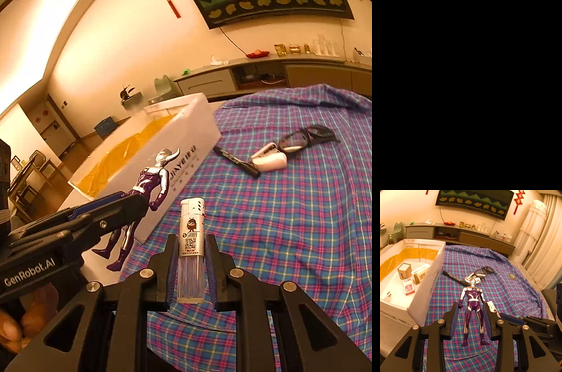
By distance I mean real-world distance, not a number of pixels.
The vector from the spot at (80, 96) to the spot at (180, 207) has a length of one hundred sixty-eight inches.
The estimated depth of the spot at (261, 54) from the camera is forty-seven inches.
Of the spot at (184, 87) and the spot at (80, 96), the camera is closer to the spot at (184, 87).
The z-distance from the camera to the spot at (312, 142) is eleven inches.
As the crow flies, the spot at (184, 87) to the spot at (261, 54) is thirty-six inches.
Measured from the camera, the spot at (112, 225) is five inches away.
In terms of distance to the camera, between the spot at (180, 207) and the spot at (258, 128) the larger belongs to the spot at (258, 128).
